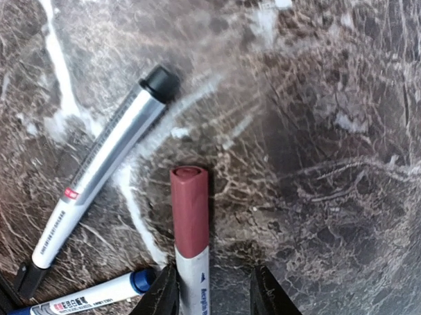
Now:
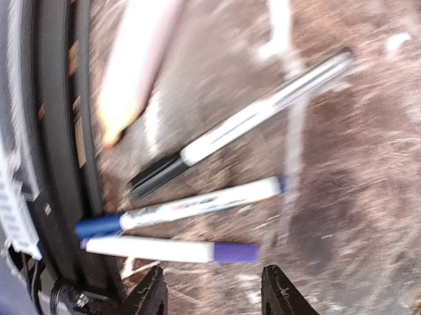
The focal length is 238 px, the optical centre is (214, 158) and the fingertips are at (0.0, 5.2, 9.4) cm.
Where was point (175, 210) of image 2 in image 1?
[60, 308]
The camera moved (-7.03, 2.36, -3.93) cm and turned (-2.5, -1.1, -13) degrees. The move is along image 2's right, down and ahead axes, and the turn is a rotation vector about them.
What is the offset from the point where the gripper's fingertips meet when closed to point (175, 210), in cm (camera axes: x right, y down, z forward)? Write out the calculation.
In image 1: (60, 308)
Lens distortion: too large to triangulate
Depth by eye ≈ 13.1 cm
Right of the camera = (x − centre x) × depth ÷ focal length = (175 − 214) × 13.1 ÷ 238 = -2.1 cm
Down from the camera = (y − centre y) × depth ÷ focal length = (210 − 158) × 13.1 ÷ 238 = 2.9 cm
Offset = (right, down, depth) − fingertips = (-2.1, 2.9, 13.1) − (0.0, 5.2, 9.4) = (-2.1, -2.3, 3.7) cm
Would closing now pinch that exact spot? no
